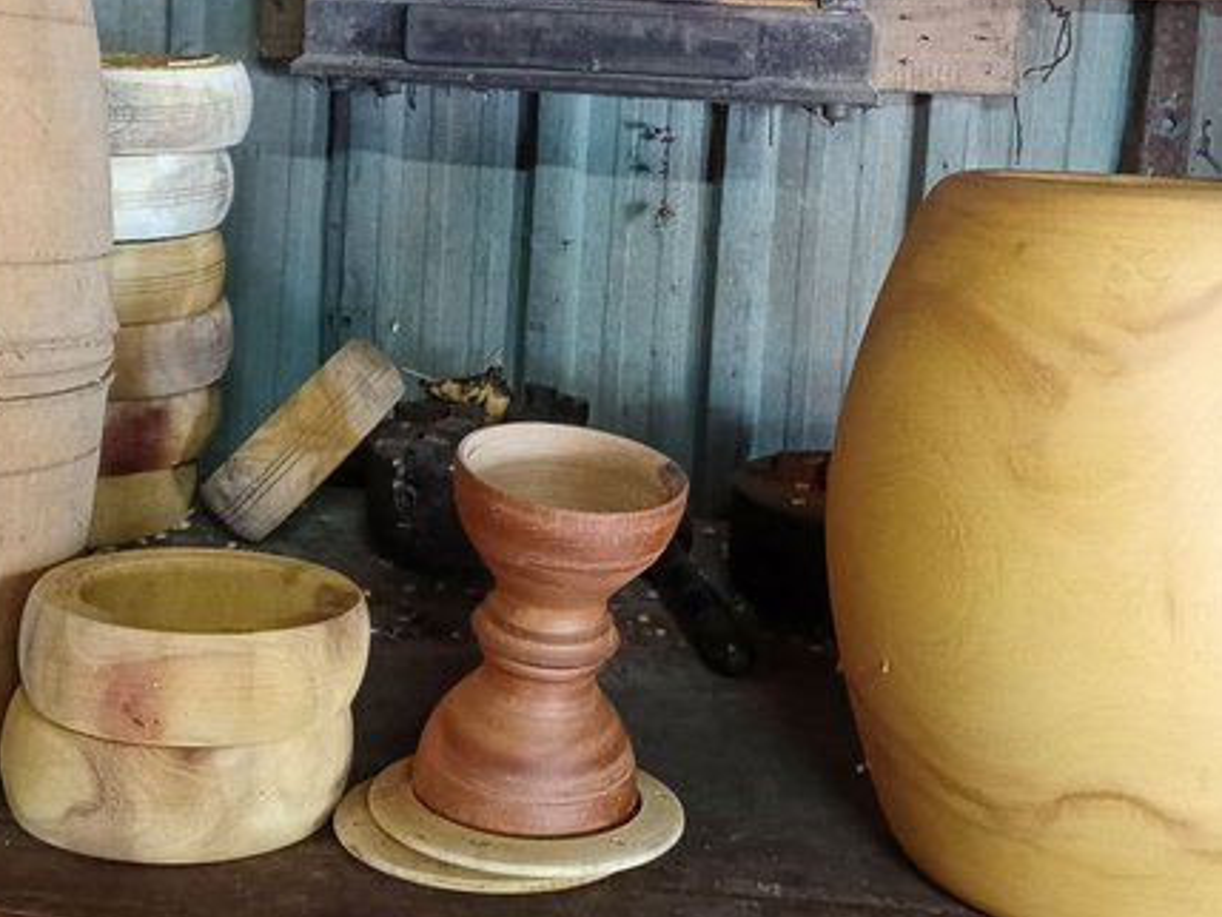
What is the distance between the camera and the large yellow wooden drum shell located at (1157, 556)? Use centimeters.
I'd estimate 109.2 centimeters.

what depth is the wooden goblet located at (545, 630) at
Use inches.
That's 48.3 inches.

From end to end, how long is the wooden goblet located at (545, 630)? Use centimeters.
Estimated 24.0 centimeters.

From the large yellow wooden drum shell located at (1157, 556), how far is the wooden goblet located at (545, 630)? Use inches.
Close to 13.7 inches.

